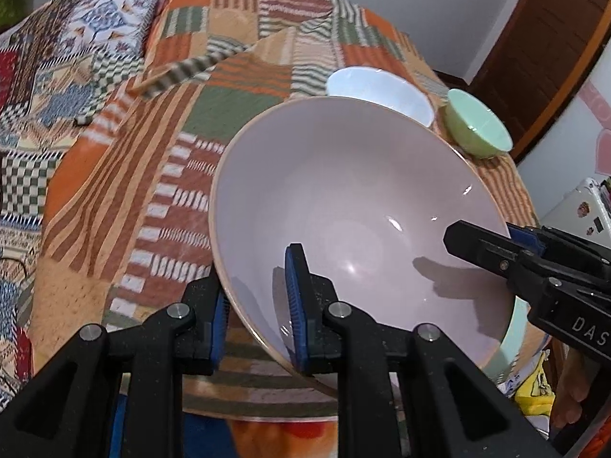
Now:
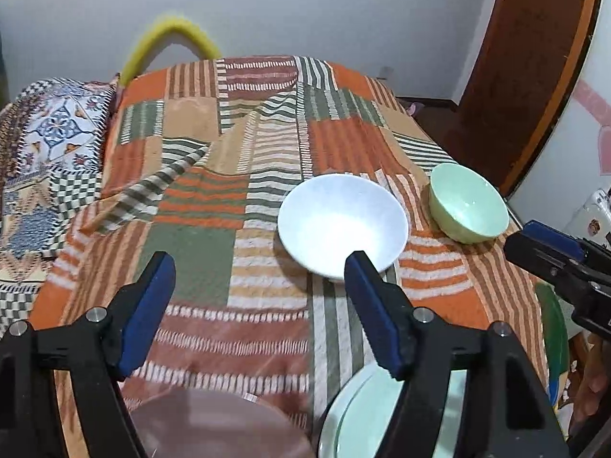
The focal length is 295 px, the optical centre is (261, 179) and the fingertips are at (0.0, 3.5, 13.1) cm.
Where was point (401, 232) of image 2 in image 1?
[428, 116]
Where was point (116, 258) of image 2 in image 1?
[166, 109]
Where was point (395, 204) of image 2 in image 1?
[422, 96]
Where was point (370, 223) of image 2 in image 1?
[404, 102]
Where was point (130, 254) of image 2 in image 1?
[182, 105]
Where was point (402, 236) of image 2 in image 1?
[429, 118]
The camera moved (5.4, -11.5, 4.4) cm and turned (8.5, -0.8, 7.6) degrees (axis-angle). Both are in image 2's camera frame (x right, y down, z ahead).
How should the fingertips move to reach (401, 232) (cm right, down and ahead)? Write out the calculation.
In image 1: (428, 116)
Lens distortion: too large to triangulate
Depth ≈ 28.7 cm
Right of the camera ≈ 14.9 cm
Down from the camera ≈ 5.6 cm
Offset = (right, down, depth) − fingertips = (14.9, 5.6, 28.7) − (0.0, 3.5, 13.1) = (14.9, 2.1, 15.6) cm
Between the fingers? no
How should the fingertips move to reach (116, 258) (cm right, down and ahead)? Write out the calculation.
In image 1: (166, 109)
Lens distortion: too large to triangulate
Depth ≈ 31.3 cm
Right of the camera ≈ -17.5 cm
Down from the camera ≈ 9.5 cm
Offset = (right, down, depth) − fingertips = (-17.5, 9.5, 31.3) − (0.0, 3.5, 13.1) = (-17.5, 6.0, 18.2) cm
Between the fingers? no
